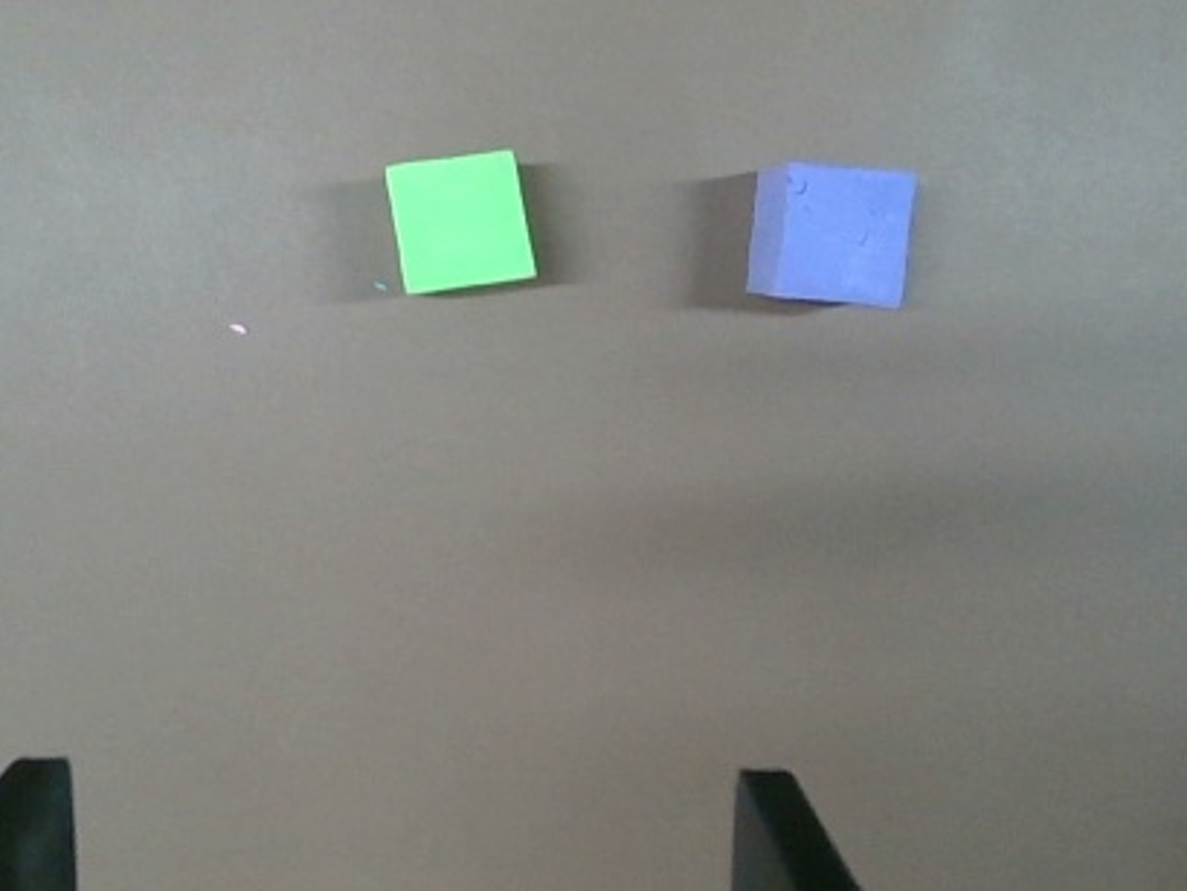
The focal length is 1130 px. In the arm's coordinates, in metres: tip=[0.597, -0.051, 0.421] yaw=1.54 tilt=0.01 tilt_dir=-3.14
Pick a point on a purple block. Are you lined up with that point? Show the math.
Purple block: pixel (831, 227)
Where the gripper would land: (458, 461)
Error right in the picture ≈ 0.175 m
Error up in the picture ≈ 0.112 m
Picture right, in the arm's axes = (cos(yaw), sin(yaw)) = (cos(1.54), sin(1.54)) = (0.031, 1.000)
Picture up, in the arm's axes = (-sin(yaw), cos(yaw)) = (-1.000, 0.031)
Move = error right * picture right + error up * picture up = 0.175 * (0.031, 1.000) + 0.112 * (-1.000, 0.031) = (-0.107, 0.178) m
Goal = tip + move = (0.597, -0.051) + (-0.107, 0.178) = (0.490, 0.127) m
Distance to move = sqrt((-0.107)^2 + 0.178^2) = 0.208 m
Lined up (within 0.02 m)? 0.208 >= 0.02, so no
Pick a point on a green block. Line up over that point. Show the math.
Green block: pixel (457, 207)
Where the gripper would land: (458, 461)
Error right in the picture ≈ 0.003 m
Error up in the picture ≈ 0.124 m
Picture right, in the arm's axes = (cos(yaw), sin(yaw)) = (cos(1.54), sin(1.54)) = (0.031, 1.000)
Picture up, in the arm's axes = (-sin(yaw), cos(yaw)) = (-1.000, 0.031)
Move = error right * picture right + error up * picture up = 0.003 * (0.031, 1.000) + 0.124 * (-1.000, 0.031) = (-0.124, 0.007) m
Goal = tip + move = (0.597, -0.051) + (-0.124, 0.007) = (0.473, -0.044) m
Distance to move = sqrt((-0.124)^2 + 0.007^2) = 0.124 m
Lined up to begin with (within 0.02 m)? 0.124 >= 0.02, so no
